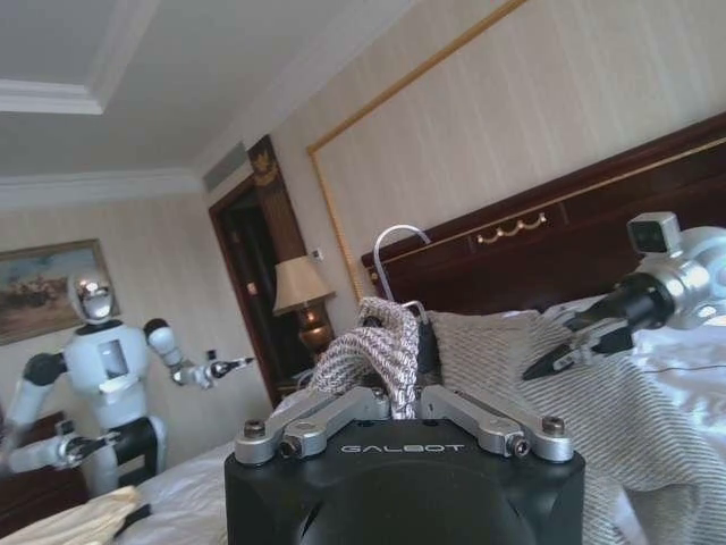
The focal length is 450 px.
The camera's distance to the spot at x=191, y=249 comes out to 3.92 m.
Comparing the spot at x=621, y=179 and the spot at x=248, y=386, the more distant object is the spot at x=248, y=386.
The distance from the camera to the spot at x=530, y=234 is 2.06 m.
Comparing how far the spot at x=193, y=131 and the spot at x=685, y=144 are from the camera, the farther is the spot at x=193, y=131.
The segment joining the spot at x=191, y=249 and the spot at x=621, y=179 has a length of 3.34 m.
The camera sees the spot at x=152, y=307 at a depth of 3.60 m.
